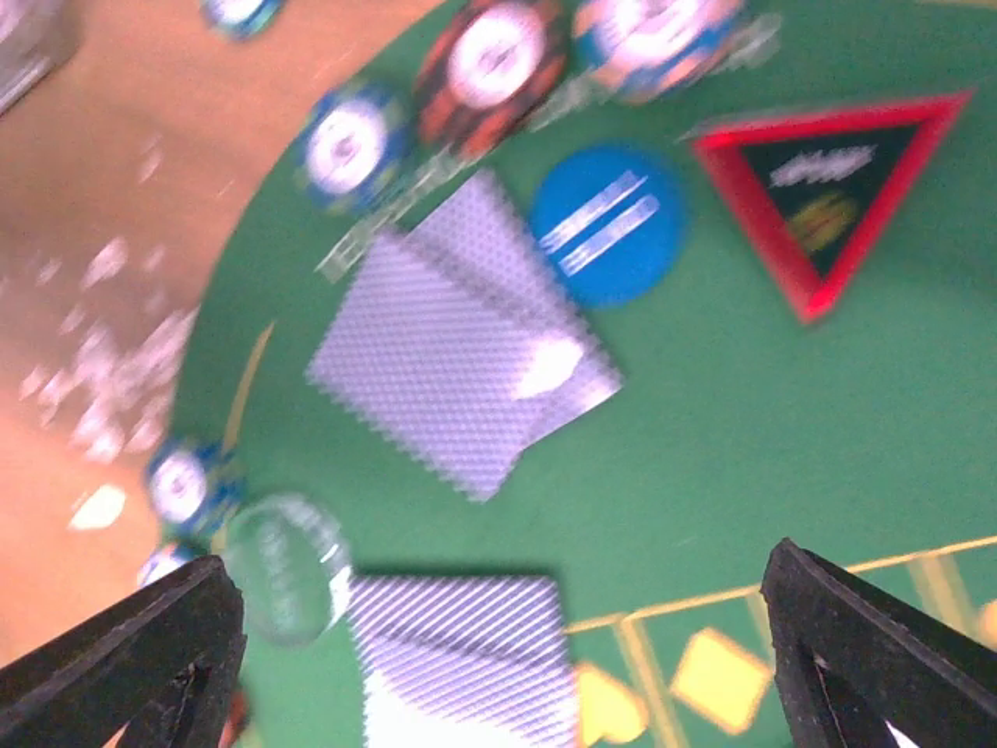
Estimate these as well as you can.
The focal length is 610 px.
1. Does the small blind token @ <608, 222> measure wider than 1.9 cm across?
Yes
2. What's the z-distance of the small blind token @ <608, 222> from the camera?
It's about 18.8 cm away.
